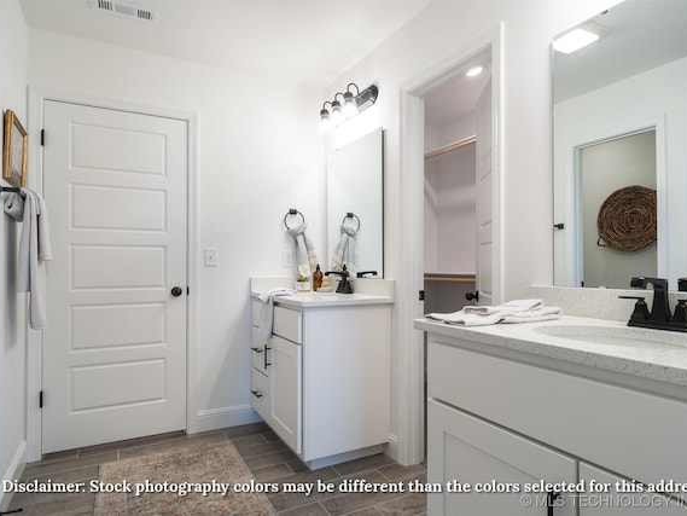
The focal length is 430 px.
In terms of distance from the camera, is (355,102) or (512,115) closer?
(512,115)

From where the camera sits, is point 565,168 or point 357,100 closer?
point 565,168

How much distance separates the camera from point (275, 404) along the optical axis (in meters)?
2.49

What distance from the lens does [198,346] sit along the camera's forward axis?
2.86 metres

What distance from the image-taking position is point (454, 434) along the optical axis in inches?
49.3

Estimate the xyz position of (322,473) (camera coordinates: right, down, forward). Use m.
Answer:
(-0.11, 1.12, 2.24)

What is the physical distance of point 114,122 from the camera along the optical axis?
8.85 ft

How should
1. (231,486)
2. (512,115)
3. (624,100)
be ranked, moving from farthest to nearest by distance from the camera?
(231,486) → (512,115) → (624,100)

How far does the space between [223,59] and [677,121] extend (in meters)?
2.57

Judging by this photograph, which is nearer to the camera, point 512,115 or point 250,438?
point 512,115

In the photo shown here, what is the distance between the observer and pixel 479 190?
229 cm

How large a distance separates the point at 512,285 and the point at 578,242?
32 cm

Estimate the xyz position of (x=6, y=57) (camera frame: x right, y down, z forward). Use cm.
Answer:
(-152, -91, 199)

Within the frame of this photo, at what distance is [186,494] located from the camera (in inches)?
80.1

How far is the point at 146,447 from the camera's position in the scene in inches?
102

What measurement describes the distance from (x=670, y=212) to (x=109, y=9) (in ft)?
8.91

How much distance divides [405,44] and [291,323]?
65.4 inches

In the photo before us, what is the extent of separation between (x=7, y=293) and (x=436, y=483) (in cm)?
203

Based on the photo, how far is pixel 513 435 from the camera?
3.51ft

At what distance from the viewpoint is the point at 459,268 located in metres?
3.75

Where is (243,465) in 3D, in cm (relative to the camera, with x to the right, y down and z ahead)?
(-54, 112, 233)

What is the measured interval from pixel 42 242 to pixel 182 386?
4.05 ft

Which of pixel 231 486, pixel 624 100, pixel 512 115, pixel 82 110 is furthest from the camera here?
pixel 82 110
